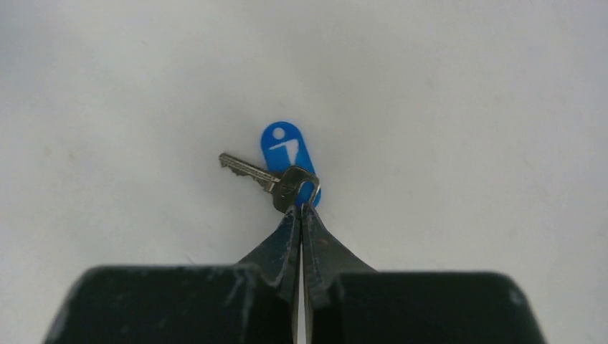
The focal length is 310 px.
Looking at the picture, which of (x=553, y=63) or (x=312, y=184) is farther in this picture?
(x=553, y=63)

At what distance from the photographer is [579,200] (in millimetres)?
177

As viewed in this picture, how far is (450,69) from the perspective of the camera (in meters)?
0.174

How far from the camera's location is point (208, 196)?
0.154m

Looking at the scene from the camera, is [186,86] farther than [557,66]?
No

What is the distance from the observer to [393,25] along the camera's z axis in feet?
0.563

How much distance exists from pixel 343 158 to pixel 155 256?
0.106 m

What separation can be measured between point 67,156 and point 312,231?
127 millimetres

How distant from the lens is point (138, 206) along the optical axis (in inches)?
5.92

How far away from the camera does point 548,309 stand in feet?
0.559

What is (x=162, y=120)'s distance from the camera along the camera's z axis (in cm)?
15.4

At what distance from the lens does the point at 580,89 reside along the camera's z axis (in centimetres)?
18.1

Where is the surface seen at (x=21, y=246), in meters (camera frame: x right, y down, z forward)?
(-0.132, 0.033, 0.143)

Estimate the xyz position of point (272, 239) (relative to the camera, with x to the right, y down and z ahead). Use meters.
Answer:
(-0.010, 0.021, 0.100)

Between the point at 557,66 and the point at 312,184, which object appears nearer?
the point at 312,184

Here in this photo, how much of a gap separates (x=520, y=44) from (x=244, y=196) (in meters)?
0.181
